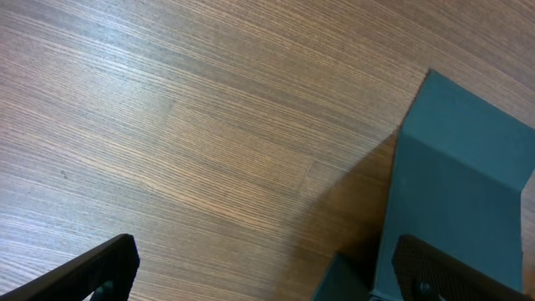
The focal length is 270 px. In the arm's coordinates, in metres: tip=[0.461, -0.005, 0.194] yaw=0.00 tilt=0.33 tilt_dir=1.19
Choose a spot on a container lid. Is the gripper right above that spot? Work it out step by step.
Container lid: at (456, 192)
Spot straight below the gripper: (243, 154)
Gap right in the image ~ 0.249 m
Gap up in the image ~ -0.044 m
Image right, in the arm's axes = (cos(yaw), sin(yaw)) = (cos(0.00), sin(0.00)) = (1.000, 0.000)
Image up, in the arm's axes = (-sin(yaw), cos(yaw)) = (0.000, 1.000)
Move = gap right * image right + gap up * image up = 0.249 * (1.000, 0.000) + (-0.044) * (0.000, 1.000) = (0.249, -0.044) m
Goal = tip + move = (0.461, -0.005) + (0.249, -0.044) = (0.710, -0.049) m
Length of the move = sqrt(0.249**2 + (-0.044)**2) = 0.253 m
Lined up (within 0.02 m)? 0.253 >= 0.02, so no
